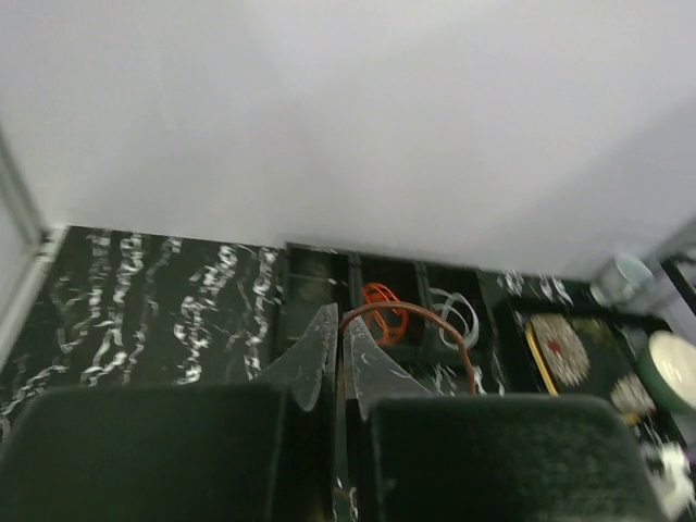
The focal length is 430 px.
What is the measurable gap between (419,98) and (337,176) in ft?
0.575

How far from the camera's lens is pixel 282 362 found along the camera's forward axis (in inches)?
3.66

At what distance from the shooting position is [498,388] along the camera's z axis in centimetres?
73.2

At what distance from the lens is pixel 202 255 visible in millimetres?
753

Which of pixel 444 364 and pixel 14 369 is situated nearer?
pixel 14 369

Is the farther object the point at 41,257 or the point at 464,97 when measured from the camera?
the point at 41,257

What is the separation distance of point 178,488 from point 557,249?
0.948 m

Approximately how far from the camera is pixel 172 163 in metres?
0.636

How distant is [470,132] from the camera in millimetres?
630

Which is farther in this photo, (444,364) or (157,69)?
(444,364)

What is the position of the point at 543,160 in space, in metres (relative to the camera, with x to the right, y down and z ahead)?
(0.314, -0.170, 0.683)

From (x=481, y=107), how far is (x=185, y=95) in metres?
0.404

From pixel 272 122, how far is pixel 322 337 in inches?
21.04

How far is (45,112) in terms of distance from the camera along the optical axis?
21.90 inches

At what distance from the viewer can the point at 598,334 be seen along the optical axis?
0.816 m

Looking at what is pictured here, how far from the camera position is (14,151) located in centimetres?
60.1

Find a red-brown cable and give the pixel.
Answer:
[430,315]

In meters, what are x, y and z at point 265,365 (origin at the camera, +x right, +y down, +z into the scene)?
(-0.018, 0.021, 0.090)
